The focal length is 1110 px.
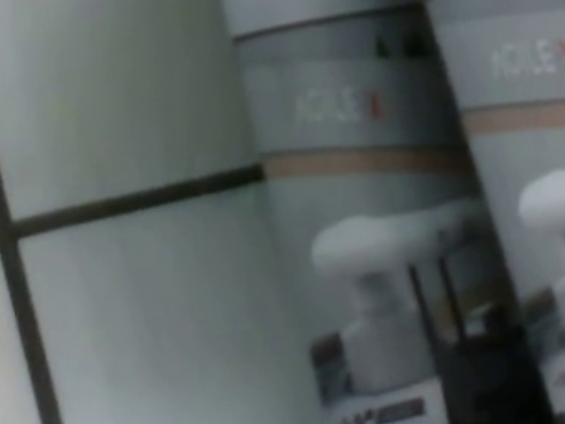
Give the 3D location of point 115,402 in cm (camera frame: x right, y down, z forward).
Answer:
(-2.6, 3.0, 17.5)

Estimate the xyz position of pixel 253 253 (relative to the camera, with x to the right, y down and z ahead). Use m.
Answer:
(-0.005, 0.007, 0.189)

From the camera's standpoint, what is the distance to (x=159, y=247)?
183mm

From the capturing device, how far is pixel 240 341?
0.184m

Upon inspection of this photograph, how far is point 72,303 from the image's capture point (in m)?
0.177

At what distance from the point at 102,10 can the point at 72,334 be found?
5.4 centimetres

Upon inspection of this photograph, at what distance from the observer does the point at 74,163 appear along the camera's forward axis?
18.1cm

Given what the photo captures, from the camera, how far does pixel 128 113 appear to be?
0.185 metres

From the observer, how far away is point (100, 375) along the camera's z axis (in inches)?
6.90

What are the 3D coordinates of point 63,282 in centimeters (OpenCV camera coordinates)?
(-3.5, 1.1, 17.7)

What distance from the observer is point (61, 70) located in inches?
7.16

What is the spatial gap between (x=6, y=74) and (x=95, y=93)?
0.014m

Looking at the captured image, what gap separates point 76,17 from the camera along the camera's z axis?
184 mm

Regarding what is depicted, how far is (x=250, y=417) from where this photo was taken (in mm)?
183
